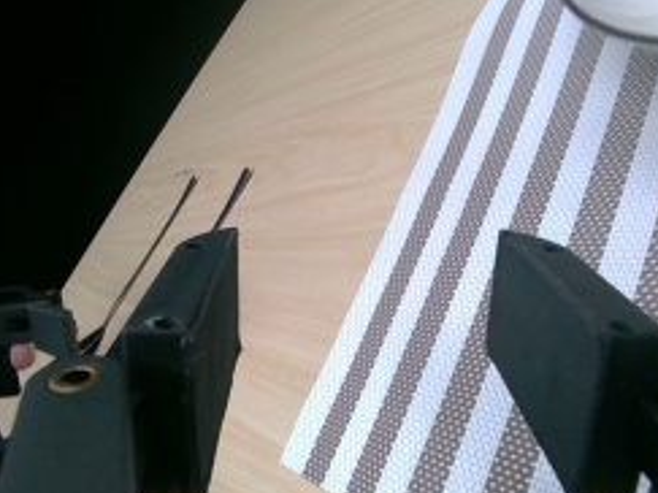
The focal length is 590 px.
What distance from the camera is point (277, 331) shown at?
256 mm

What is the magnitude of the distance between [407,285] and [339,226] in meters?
0.07

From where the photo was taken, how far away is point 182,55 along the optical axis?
52.33 inches

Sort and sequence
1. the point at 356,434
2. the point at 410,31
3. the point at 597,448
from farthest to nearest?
the point at 410,31, the point at 356,434, the point at 597,448

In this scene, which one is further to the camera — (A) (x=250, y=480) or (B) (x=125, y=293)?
(B) (x=125, y=293)

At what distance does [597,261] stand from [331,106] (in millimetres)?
220

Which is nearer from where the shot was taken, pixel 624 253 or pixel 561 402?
pixel 561 402

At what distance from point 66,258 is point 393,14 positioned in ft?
3.44

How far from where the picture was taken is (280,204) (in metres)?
0.33

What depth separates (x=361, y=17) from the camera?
0.39 m

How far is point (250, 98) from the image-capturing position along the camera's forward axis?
484 millimetres

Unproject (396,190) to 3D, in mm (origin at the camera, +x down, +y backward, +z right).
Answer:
(-23, -246, 28)

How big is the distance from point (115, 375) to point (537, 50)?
0.692 feet

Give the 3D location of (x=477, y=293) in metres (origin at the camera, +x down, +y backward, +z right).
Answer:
(0.014, -0.182, 0.045)

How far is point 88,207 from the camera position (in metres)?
1.23

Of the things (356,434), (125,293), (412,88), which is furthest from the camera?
(125,293)

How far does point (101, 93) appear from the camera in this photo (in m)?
1.23

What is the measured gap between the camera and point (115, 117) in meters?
1.25

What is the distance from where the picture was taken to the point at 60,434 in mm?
57

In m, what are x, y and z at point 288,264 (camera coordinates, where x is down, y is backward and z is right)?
(0.008, -0.283, -0.020)

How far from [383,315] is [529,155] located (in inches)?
2.90

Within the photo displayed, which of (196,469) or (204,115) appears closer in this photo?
(196,469)

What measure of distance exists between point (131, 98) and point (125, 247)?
852mm
